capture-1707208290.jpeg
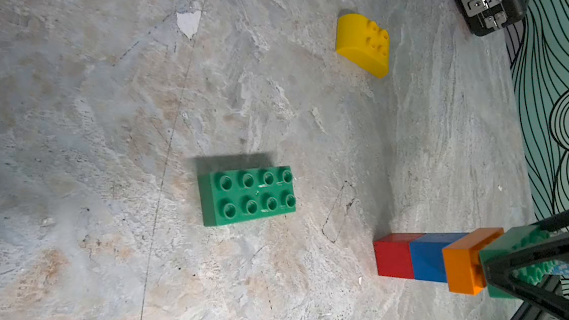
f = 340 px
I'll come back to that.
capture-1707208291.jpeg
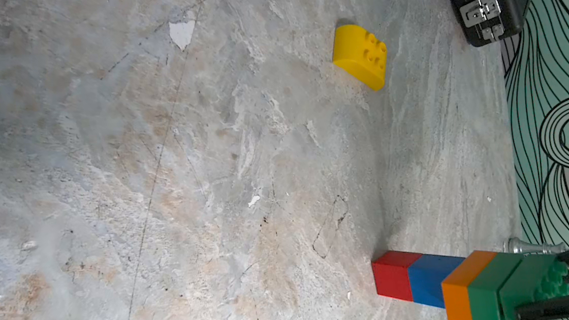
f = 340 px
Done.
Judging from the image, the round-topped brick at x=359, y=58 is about 5.5 cm long.
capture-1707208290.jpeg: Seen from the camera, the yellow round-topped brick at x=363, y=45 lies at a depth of 30.9 cm.
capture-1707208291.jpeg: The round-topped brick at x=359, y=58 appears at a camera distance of 30.2 cm.
